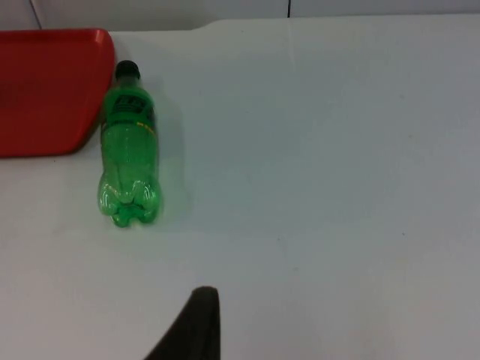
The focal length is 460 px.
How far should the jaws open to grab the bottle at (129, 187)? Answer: 59 mm
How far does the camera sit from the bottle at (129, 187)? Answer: 447 mm
